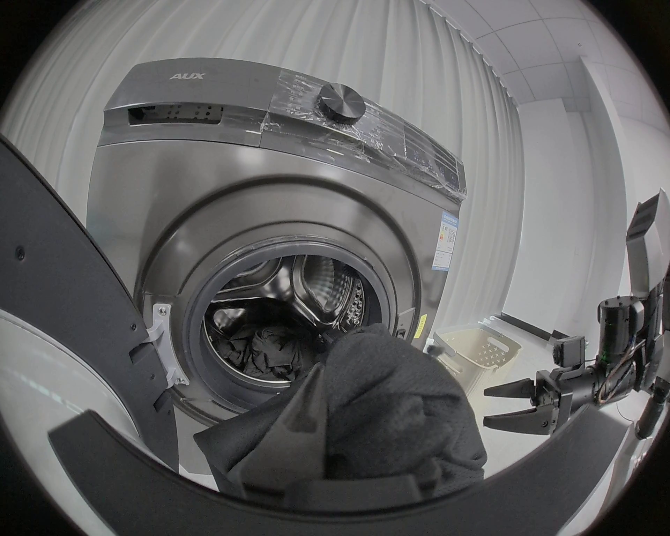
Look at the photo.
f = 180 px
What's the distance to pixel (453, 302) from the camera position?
I'd estimate 1114 mm.
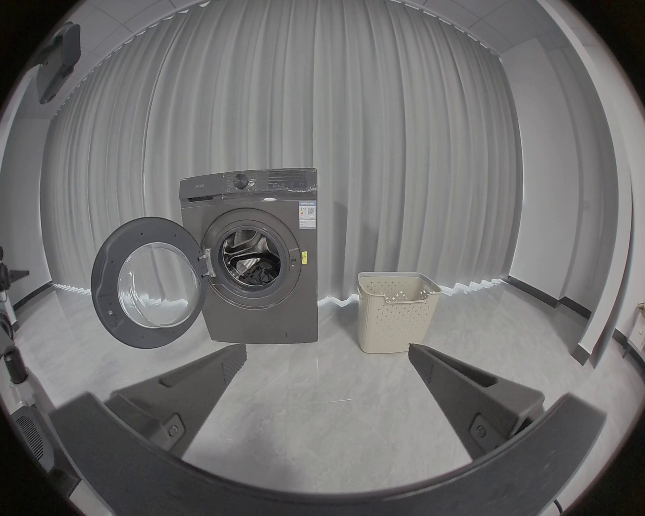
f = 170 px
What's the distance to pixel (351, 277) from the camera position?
I'd estimate 1272 mm.
